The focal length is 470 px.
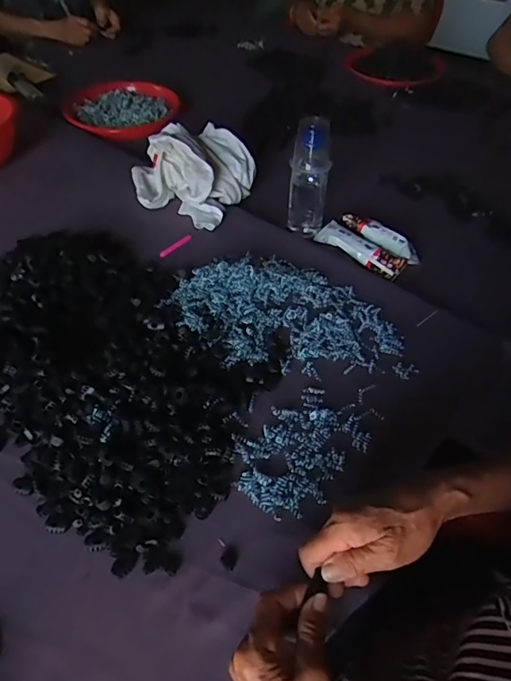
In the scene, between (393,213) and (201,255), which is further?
(393,213)

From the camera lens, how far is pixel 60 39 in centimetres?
144.8

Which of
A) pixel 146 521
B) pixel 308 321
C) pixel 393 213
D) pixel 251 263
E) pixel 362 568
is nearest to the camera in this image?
pixel 362 568

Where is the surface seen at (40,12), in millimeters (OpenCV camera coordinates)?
(-696, -1061, 1530)

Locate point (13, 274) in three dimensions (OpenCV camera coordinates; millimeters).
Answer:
(-328, -90, 643)

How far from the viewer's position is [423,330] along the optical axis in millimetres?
675

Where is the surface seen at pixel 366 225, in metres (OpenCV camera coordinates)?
(0.185, -0.192, 0.791)

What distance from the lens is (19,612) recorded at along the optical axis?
0.42 metres

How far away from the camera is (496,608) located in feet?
0.96

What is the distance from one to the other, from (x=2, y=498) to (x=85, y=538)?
101 mm

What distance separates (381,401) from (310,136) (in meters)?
0.41

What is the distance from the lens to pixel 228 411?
55.0 centimetres

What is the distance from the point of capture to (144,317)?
622 mm

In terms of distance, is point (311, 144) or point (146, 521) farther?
point (311, 144)

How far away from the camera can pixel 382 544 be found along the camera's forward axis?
0.35m

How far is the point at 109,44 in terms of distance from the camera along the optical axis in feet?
4.75

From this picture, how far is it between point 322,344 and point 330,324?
36mm

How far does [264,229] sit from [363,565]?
1.860 feet

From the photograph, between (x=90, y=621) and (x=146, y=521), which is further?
(x=146, y=521)

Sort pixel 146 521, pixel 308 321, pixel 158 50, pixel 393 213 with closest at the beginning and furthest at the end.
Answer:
pixel 146 521, pixel 308 321, pixel 393 213, pixel 158 50

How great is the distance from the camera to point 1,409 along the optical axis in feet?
1.74

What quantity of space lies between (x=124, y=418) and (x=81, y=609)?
0.576ft

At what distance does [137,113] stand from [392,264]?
72.8 centimetres
